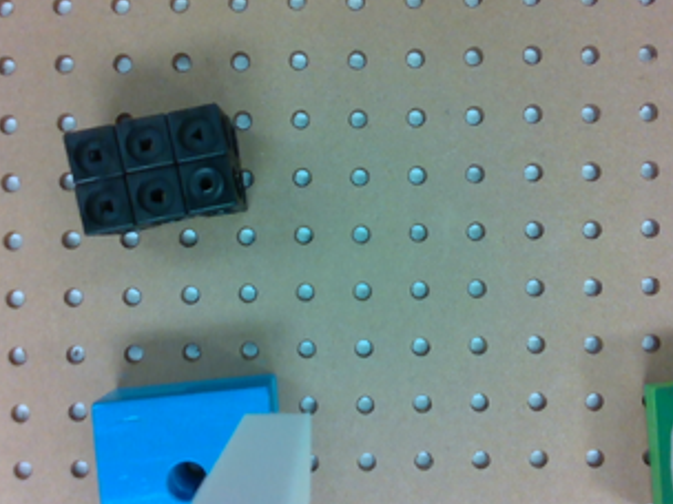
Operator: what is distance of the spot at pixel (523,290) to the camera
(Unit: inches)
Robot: Looks like 12 in.
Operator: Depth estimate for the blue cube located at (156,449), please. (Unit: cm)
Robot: Looks like 27 cm.
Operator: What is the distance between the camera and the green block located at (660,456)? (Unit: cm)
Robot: 29 cm, roughly.
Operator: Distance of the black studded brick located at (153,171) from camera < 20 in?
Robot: Yes
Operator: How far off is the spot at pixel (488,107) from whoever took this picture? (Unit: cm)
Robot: The spot at pixel (488,107) sits about 29 cm away.
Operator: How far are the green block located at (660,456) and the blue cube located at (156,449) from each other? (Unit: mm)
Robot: About 209 mm.
